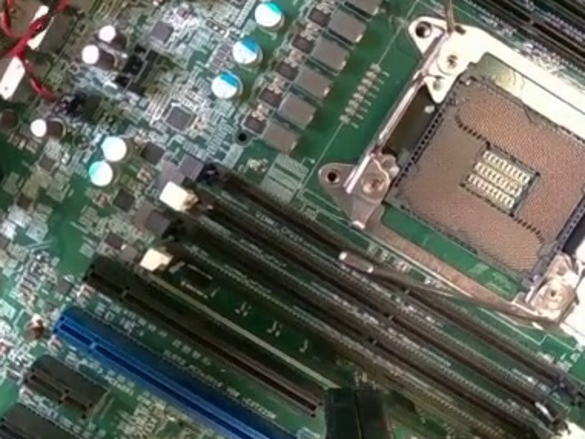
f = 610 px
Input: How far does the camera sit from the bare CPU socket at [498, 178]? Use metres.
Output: approx. 0.199 m
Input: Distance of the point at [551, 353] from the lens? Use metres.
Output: approx. 0.207 m
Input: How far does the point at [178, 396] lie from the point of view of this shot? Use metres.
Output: approx. 0.204 m
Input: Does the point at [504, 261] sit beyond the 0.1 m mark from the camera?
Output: yes
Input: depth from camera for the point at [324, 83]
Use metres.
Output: approx. 0.191 m
